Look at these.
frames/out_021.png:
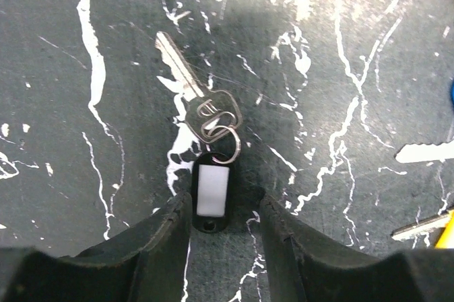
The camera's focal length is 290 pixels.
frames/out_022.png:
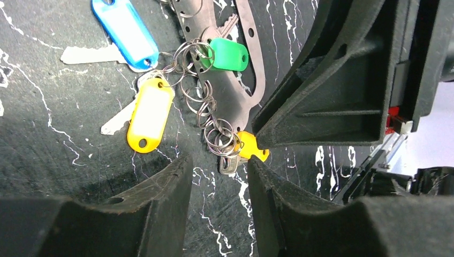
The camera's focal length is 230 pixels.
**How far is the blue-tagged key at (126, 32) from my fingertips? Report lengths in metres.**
~0.09m

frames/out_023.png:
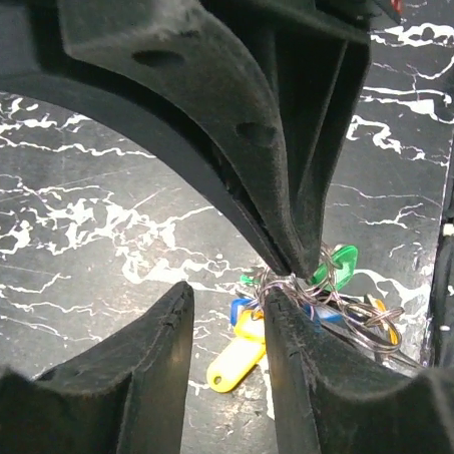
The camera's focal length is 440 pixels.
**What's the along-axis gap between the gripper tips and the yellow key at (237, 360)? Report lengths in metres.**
~0.04m

